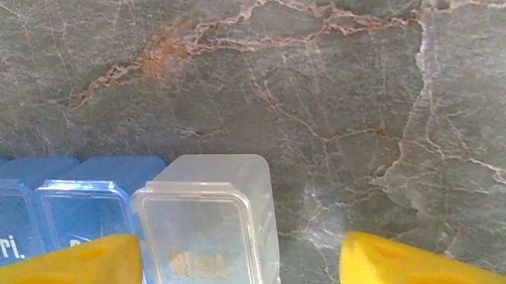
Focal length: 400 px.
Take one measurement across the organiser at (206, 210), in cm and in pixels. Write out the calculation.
Real size ≈ 3.3 cm
Edges: (144, 257), (277, 241)
Size in the image = √((277 - 144)² + (257 - 241)²) = 134 px
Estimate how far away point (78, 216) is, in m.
0.096
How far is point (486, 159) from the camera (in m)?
0.086
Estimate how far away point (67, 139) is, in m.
0.119
